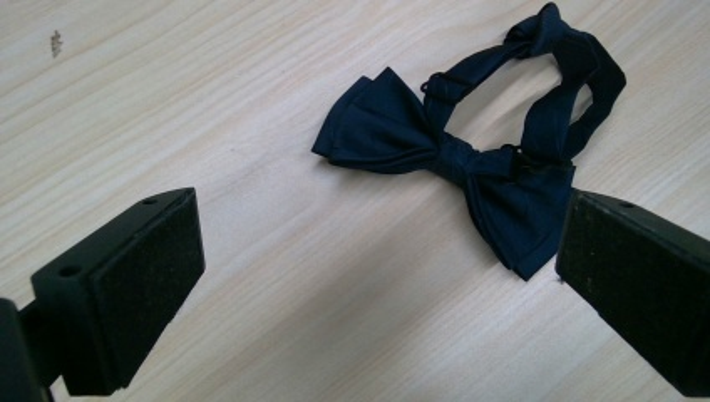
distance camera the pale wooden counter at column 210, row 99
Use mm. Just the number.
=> 180
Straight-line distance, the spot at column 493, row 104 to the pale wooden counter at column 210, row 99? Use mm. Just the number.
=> 139
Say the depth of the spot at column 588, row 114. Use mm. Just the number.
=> 174
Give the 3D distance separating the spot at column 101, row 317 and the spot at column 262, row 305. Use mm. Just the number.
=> 103
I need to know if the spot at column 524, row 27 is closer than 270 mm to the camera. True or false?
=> true
